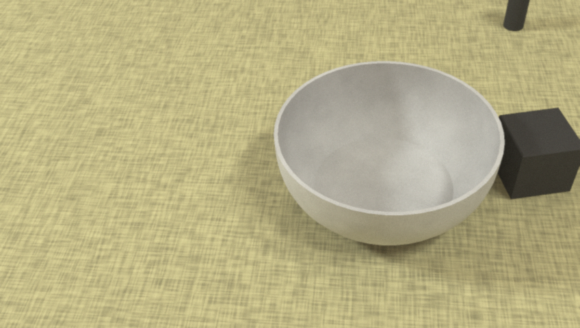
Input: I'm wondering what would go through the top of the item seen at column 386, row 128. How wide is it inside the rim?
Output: 11.6 centimeters
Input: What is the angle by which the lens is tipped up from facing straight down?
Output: 45 degrees
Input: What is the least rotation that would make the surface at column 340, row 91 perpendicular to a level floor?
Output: 10 degrees
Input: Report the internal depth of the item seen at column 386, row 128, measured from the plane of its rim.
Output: 4.4 centimeters
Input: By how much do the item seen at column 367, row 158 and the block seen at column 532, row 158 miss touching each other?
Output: 1.0 centimeters
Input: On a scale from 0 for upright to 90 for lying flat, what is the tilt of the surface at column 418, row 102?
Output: 20 degrees
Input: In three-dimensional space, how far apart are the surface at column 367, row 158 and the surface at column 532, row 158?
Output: 9.4 centimeters
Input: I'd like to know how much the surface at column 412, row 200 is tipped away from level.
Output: 0 degrees
